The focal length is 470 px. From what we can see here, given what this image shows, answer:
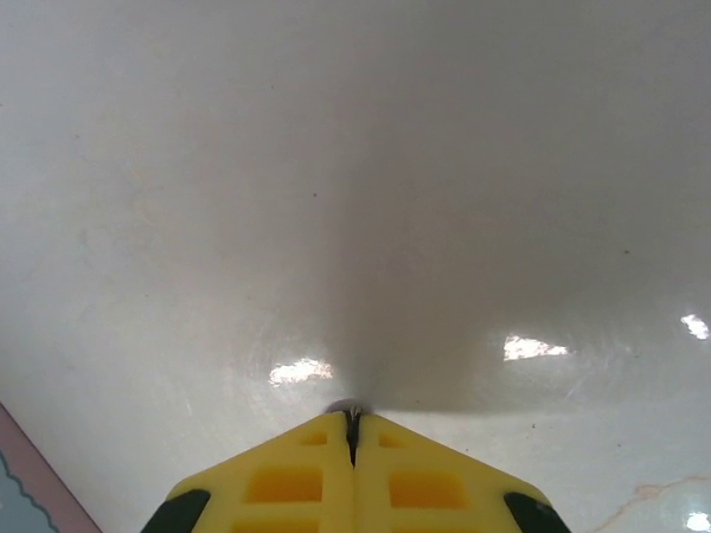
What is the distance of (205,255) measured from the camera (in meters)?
0.093

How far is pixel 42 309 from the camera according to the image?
109 mm

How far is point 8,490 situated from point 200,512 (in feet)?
0.340

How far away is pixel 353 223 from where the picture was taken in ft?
0.276

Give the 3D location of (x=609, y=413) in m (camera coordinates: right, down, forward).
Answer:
(0.049, 0.028, 0.089)

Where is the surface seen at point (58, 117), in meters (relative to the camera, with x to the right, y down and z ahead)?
(-0.057, -0.029, 0.088)

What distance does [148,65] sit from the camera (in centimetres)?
8.0

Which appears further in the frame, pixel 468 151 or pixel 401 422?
pixel 401 422

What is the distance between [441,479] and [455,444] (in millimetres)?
30

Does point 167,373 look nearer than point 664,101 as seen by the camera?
No

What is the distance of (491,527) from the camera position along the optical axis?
0.056 metres

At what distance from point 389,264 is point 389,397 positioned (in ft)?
0.101

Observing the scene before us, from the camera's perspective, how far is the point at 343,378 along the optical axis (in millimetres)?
99

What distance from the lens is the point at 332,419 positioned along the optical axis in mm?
87

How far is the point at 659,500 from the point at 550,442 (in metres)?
0.026

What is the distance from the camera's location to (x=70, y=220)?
97 mm

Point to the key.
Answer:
(348, 411)

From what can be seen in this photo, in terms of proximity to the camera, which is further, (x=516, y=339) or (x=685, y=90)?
(x=516, y=339)
